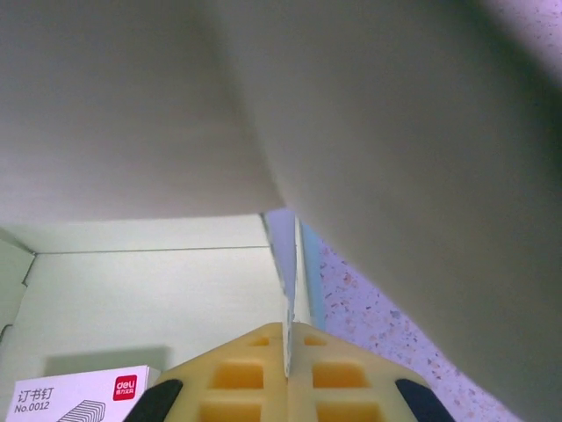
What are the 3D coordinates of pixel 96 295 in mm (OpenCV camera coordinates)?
(-94, 41, 172)

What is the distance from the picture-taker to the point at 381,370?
0.066m

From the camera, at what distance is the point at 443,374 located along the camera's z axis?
140 millimetres

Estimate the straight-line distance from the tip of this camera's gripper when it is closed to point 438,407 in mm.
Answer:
45

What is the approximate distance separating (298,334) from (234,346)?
0.015 meters

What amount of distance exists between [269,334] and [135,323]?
10.7cm

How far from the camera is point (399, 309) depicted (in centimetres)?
15.5

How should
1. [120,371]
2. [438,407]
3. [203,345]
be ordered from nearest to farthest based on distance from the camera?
[438,407] → [120,371] → [203,345]

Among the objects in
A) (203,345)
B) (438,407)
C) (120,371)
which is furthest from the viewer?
(203,345)

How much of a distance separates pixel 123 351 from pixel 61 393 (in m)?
0.028

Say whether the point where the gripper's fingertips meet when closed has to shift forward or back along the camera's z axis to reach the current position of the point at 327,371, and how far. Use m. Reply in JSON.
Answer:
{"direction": "back", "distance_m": 0.021}

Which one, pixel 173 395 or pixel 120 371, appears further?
pixel 120 371

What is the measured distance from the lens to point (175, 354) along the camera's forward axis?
15.6cm

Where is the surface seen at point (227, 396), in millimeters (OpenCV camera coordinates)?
(-9, 31, 59)

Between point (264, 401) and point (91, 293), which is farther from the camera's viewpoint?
point (91, 293)

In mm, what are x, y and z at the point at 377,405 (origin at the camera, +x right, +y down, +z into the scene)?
(16, 32, 58)

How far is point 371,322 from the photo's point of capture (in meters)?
0.153

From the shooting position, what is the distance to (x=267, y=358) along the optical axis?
0.072m

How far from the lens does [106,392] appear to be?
0.435ft

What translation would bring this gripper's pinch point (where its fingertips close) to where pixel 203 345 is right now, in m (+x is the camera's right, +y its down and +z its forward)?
(-0.038, 0.025, 0.064)

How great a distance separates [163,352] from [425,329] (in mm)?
119

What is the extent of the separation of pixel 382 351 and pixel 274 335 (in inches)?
3.24

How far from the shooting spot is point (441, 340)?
148 millimetres

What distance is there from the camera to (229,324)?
16.1 cm

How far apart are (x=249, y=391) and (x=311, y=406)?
0.011 meters

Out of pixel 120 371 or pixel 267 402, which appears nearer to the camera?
pixel 267 402

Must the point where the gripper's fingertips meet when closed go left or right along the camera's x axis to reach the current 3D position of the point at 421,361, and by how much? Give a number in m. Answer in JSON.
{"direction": "right", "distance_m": 0.057}
